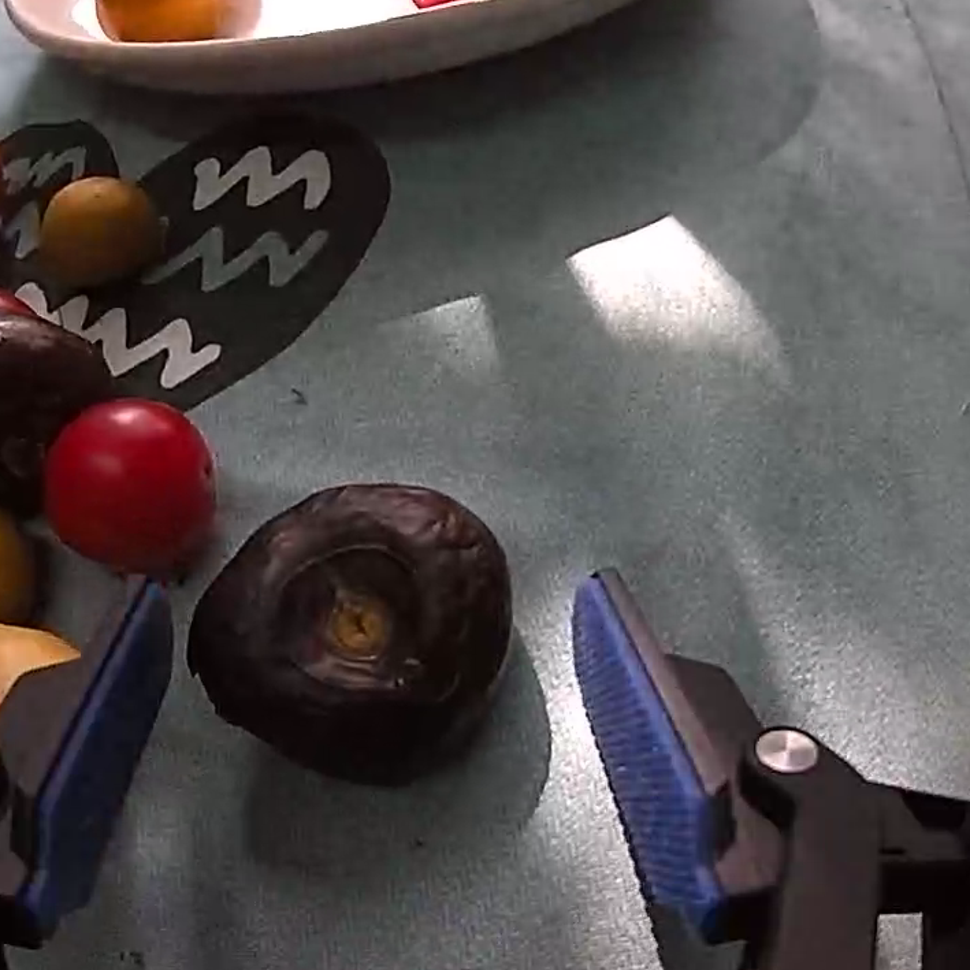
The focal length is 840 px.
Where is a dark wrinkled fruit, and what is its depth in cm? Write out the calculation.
Pixel: (353, 634)
Opposite edges: (284, 752), (437, 493)
Size in the image = sqrt((437 - 284)^2 + (752 - 493)^2) = 301 px
Physical size: about 4.4 cm
Distance from the camera = focal length * physical size / size in the image = 840 * 4.4 / 301 = 12.3 cm
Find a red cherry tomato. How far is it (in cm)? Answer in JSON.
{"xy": [125, 467], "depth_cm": 13.4}
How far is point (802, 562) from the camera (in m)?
0.12
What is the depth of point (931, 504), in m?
0.12
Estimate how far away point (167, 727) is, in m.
0.13
